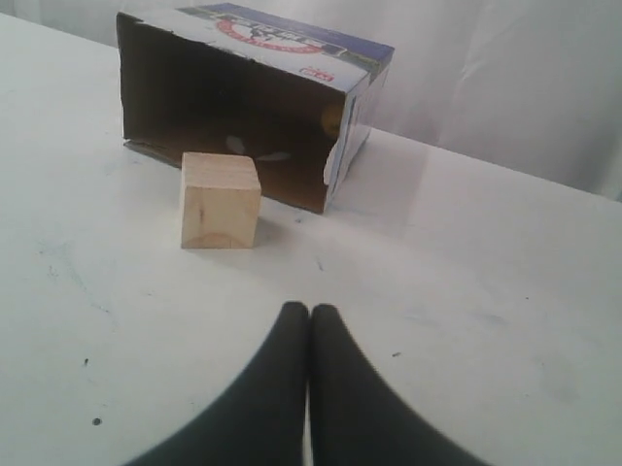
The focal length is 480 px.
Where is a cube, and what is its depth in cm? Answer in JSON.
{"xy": [220, 200], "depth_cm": 38.0}
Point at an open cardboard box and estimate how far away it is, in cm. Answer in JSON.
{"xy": [292, 58], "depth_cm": 46.2}
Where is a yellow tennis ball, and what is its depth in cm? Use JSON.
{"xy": [332, 118], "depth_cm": 42.9}
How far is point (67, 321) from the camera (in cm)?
31.3
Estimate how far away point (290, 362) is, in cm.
8.7
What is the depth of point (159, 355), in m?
0.305
